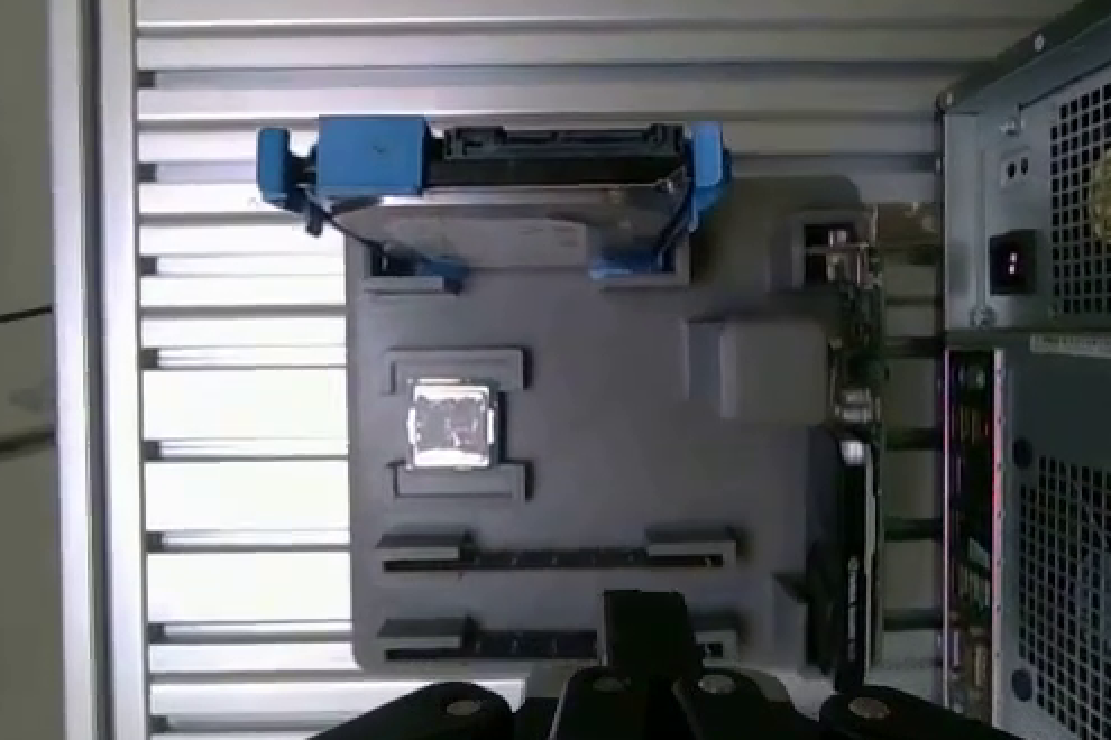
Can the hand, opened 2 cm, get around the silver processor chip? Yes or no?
no

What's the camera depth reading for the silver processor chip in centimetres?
35.9

